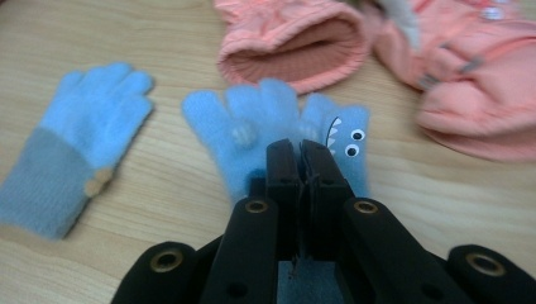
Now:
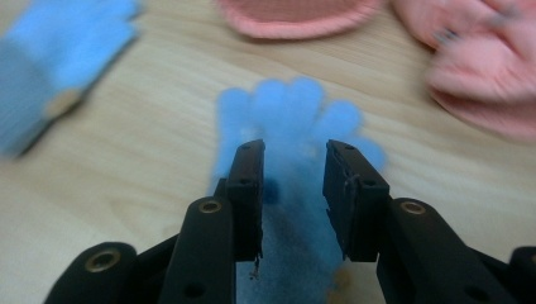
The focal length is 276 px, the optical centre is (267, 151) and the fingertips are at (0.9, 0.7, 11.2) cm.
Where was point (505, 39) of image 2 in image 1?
[475, 83]
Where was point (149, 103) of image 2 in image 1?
[176, 168]
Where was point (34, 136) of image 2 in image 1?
[77, 215]
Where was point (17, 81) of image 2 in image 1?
[59, 165]
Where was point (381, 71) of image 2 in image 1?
[376, 114]
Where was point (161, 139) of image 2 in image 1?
[192, 202]
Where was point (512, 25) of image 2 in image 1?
[480, 71]
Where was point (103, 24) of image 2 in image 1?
[123, 102]
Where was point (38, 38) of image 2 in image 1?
[70, 124]
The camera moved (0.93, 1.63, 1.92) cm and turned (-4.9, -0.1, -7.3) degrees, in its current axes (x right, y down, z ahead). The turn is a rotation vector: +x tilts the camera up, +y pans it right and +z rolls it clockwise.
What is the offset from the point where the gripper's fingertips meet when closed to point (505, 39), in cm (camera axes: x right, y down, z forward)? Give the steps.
In image 1: (475, 83)
Lens distortion: small
Without the rotation = (475, 83) rotated by (4.9, 0.1, 7.3) degrees = (489, 85)
Shift in y = 85 - 39 = 46 px
Pixels from centre = 85 - 151 = -66 px
Depth = (focal length * move down - pixels from centre * move ahead) / shift = (276 * 1.63 - (-66) * 1.92) / 46 = (449.88 - (-126.72)) / 46 = 576.6 / 46 = 12.5 cm
Right of the camera = (x - centre x) * depth / focal length = (505 - 267) * 12.5 / 276 = 10.8 cm
Down from the camera = (y - centre y) * depth / focal length = (39 - 151) * 12.5 / 276 = -5.1 cm
From the fingertips = (right, down, depth) - fingertips = (10.8, -5.1, 12.5) - (0.9, 0.7, 11.2) = (9.9, -5.8, 1.3) cm
Between the fingers? no
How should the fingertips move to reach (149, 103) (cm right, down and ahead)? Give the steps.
In image 1: (176, 168)
Lens distortion: small
Without the rotation = (176, 168) rotated by (4.9, 0.1, 7.3) degrees = (177, 133)
Shift in y = 133 - 103 = 30 px
Pixels from centre = 133 - 151 = -18 px
Depth = (focal length * move down - pixels from centre * move ahead) / shift = (276 * 1.63 - (-18) * 1.92) / 30 = (449.88 - (-34.56)) / 30 = 484.44 / 30 = 16.1 cm
Right of the camera = (x - centre x) * depth / focal length = (149 - 267) * 16.1 / 276 = -6.9 cm
Down from the camera = (y - centre y) * depth / focal length = (103 - 151) * 16.1 / 276 = -2.8 cm
From the fingertips = (right, down, depth) - fingertips = (-6.9, -2.8, 16.1) - (0.9, 0.7, 11.2) = (-7.8, -3.5, 4.9) cm
Between the fingers? no
